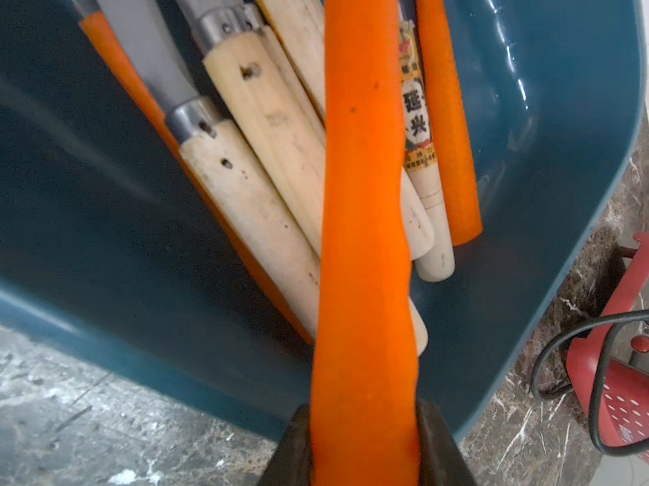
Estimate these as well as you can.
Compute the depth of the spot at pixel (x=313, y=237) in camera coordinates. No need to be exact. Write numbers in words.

One hundred fifteen millimetres.

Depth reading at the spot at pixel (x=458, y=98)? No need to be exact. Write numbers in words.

One hundred sixty-five millimetres.

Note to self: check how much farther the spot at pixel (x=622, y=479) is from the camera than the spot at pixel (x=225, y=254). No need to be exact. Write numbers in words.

Three hundred six millimetres.

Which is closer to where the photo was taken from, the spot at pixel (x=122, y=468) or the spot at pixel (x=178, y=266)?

The spot at pixel (x=178, y=266).

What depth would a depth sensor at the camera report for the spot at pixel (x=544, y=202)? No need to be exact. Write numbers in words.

One hundred seventy-eight millimetres.

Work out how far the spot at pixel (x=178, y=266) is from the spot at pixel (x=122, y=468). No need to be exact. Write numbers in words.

Ninety-nine millimetres.

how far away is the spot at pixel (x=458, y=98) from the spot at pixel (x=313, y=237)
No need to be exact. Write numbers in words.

One hundred nineteen millimetres.

